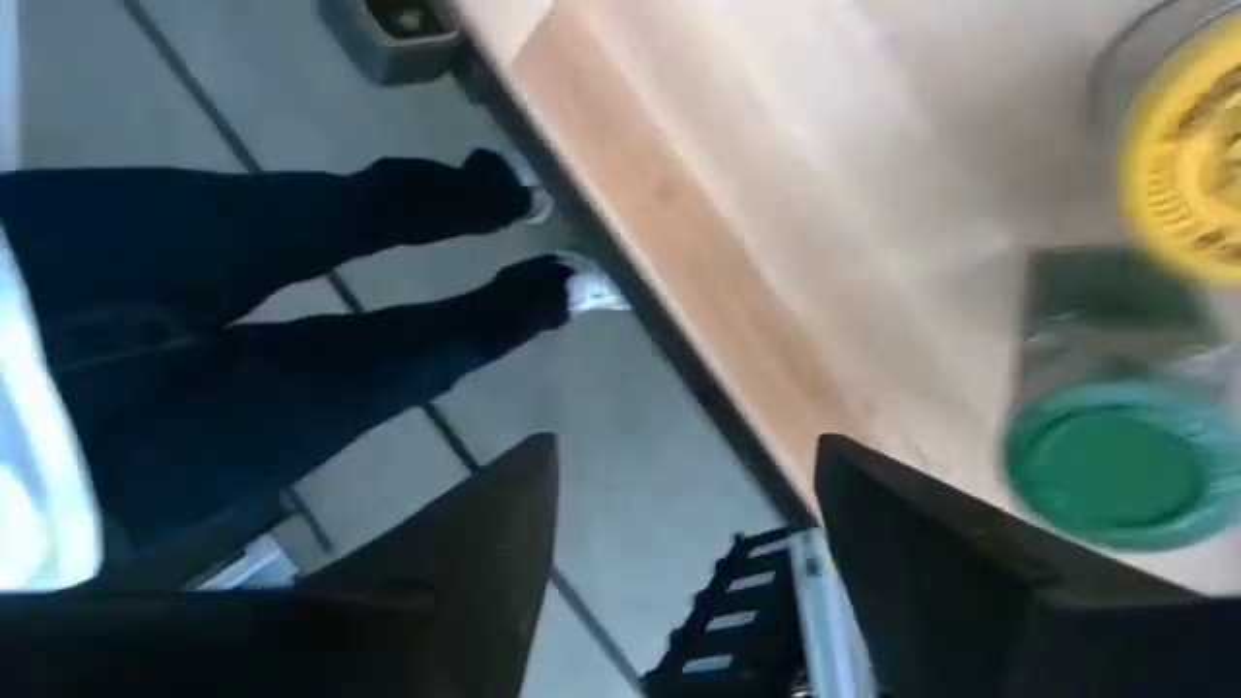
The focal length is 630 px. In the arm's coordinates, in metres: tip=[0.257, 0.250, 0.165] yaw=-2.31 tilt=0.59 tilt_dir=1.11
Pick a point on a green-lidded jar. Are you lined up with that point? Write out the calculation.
Green-lidded jar: pixel (1121, 443)
Spot straight below the gripper: (913, 212)
Offset right in the image ≈ 0.067 m
Offset up in the image ≈ -0.013 m
Image right, in the arm's axes = (cos(yaw), sin(yaw)) = (cos(-2.31), sin(-2.31)) = (-0.674, -0.739)
Image up, in the arm's axes = (-sin(yaw), cos(yaw)) = (0.739, -0.674)
Move = offset right × image right + offset up × image up = 0.067 × (-0.674, -0.739) + (-0.013) × (0.739, -0.674) = (-0.055, -0.041) m
Target = tip + move = (0.257, 0.250) + (-0.055, -0.041) = (0.202, 0.209) m
Distance to move = √((-0.055)² + (-0.041)²) = 0.069 m
Lined up (within 0.02 m)? 0.069 ≥ 0.02, so no
